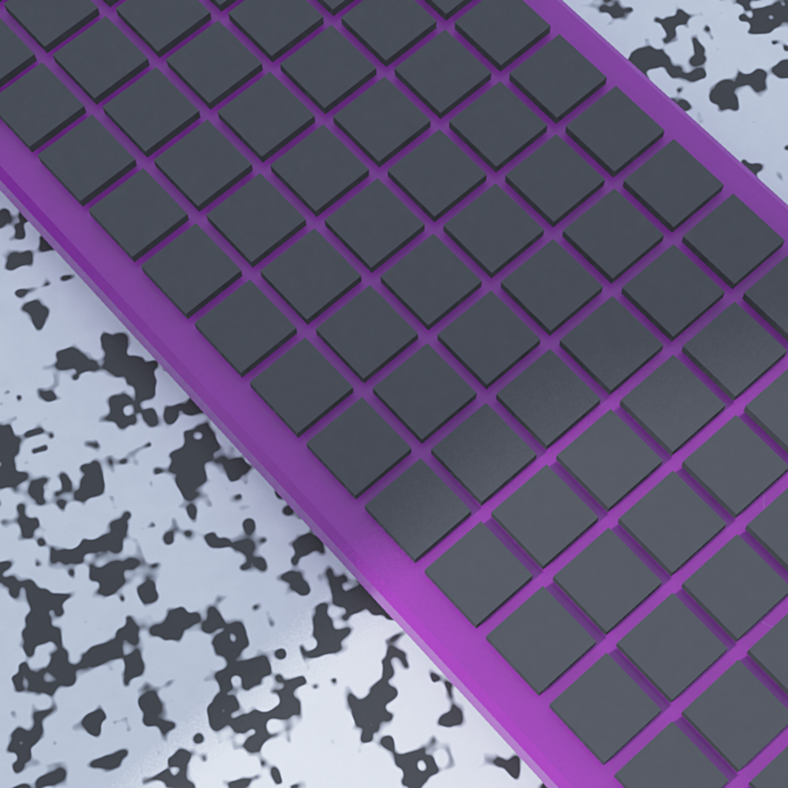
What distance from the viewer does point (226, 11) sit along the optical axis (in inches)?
17.40

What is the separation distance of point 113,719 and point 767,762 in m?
0.137

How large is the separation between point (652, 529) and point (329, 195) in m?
0.105

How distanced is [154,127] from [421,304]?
0.076 meters

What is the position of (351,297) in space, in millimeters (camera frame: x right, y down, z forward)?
(-9, -22, 413)

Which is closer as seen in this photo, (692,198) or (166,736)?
(166,736)

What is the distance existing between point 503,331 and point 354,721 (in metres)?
0.090

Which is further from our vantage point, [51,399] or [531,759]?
[51,399]

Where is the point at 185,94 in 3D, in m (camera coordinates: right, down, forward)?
(-0.049, -0.070, 0.434)

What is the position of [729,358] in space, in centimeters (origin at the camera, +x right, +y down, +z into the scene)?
(7.3, -0.8, 40.3)

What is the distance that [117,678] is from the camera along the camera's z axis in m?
0.396

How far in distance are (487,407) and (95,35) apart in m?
0.132

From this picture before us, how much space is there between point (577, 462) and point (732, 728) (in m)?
0.064

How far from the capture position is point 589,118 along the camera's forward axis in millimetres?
426

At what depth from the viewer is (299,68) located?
432 mm

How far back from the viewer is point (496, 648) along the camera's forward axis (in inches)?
15.00

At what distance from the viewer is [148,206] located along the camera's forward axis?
419 millimetres

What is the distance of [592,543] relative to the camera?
0.388 m

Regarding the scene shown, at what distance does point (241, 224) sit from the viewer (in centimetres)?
41.7

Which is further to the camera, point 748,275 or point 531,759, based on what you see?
point 748,275

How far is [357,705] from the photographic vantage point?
39.3 cm
